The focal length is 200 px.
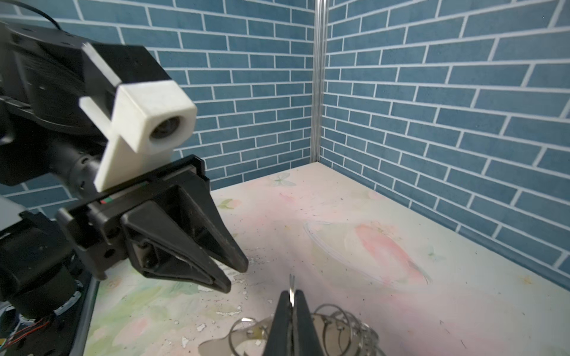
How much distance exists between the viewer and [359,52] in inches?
24.65

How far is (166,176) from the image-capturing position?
150mm

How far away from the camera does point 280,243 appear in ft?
1.503

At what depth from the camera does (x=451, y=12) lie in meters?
0.420

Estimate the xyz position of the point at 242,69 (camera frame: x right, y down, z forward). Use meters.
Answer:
(-0.151, -0.350, 0.641)

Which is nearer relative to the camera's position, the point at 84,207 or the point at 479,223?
the point at 84,207

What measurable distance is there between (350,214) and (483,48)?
42.1 centimetres

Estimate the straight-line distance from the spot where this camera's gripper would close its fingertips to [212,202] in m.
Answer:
0.088

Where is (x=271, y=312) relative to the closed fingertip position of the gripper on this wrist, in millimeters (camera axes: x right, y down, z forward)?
(-30, 142, 232)

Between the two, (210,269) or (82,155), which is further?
(82,155)

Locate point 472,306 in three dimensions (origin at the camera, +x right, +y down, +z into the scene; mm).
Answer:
(305, 188, 335)

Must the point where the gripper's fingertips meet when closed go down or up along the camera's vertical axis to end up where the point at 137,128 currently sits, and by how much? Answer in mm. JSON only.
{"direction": "up", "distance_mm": 74}

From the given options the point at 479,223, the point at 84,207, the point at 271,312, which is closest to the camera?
the point at 84,207

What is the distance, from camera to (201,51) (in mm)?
567

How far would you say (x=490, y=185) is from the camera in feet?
1.425

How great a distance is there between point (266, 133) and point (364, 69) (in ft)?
1.257

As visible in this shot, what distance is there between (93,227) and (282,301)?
0.395ft

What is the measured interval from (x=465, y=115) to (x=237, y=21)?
63.6cm

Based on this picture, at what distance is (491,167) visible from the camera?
1.393ft

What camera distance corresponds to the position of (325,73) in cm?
77.0

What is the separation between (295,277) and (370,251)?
0.180 metres

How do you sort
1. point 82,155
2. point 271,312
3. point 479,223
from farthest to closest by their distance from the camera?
point 479,223, point 271,312, point 82,155

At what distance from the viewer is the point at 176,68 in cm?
55.1

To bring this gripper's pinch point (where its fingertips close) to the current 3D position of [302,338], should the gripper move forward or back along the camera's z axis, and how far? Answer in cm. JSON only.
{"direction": "back", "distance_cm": 2.8}

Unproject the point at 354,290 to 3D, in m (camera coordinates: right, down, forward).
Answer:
(0.114, 0.175, 0.361)
